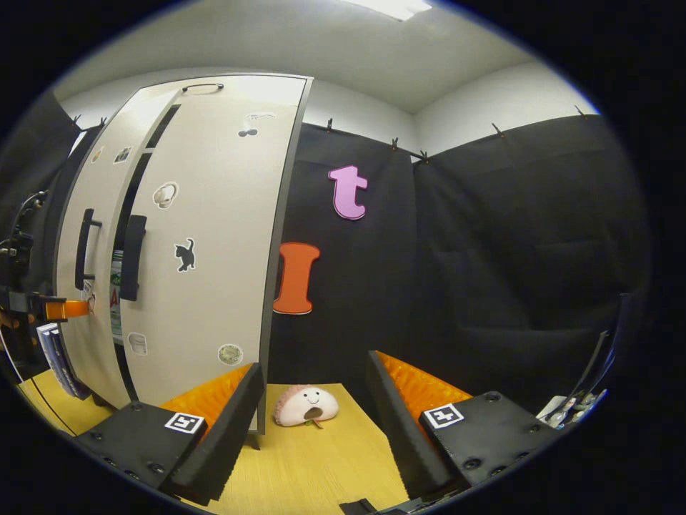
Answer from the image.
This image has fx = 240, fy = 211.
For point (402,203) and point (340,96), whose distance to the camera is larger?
Point (340,96) is the more distant one.
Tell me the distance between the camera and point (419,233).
Depth: 107.6 cm.
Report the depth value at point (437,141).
Point (437,141) sits about 133.9 cm away.
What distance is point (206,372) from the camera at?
30.8 cm.
